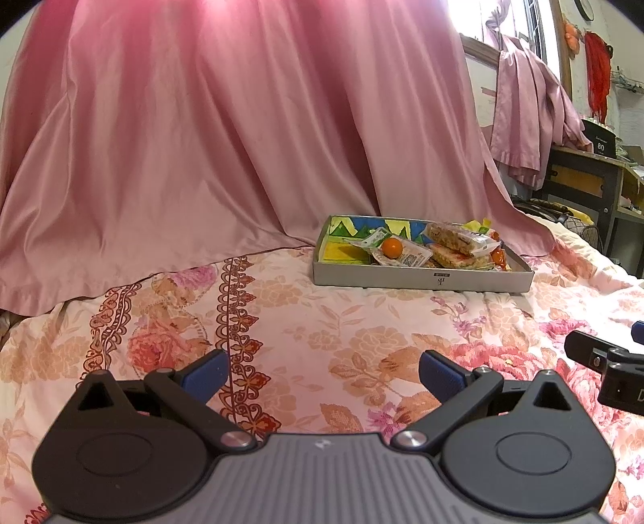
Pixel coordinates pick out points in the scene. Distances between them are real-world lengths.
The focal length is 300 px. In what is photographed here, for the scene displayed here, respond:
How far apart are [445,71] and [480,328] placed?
550mm

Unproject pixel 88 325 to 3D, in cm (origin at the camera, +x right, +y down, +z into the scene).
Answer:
(-30.2, 6.0, 28.8)

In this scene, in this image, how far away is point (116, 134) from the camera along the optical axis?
403 millimetres

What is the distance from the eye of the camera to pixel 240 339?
311 mm

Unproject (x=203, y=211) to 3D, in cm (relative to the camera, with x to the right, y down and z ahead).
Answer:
(-24.1, -13.5, 54.9)

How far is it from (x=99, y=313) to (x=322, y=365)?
0.304m

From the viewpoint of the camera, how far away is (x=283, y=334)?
1.057 feet

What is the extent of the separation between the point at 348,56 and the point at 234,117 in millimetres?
248

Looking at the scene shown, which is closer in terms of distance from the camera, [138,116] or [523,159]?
[138,116]

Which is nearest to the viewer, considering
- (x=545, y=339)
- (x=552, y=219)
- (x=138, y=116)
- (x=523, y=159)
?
(x=545, y=339)

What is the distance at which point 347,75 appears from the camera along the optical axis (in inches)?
18.63

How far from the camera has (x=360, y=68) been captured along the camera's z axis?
0.459 meters

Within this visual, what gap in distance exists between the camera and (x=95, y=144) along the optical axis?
368 millimetres

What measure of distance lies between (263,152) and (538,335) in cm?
53.6

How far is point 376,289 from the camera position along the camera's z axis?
0.416m

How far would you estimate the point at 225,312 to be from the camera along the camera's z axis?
0.350 metres

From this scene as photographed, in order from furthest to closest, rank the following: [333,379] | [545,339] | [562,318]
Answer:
[562,318] > [545,339] > [333,379]

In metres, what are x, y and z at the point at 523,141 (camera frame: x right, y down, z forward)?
(0.615, -0.423, 0.686)

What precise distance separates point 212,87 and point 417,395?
0.555m

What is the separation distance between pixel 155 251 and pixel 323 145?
383 mm

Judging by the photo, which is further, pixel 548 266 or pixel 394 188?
pixel 394 188

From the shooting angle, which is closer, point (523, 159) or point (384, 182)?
point (384, 182)

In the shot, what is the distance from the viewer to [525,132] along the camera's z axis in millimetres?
672
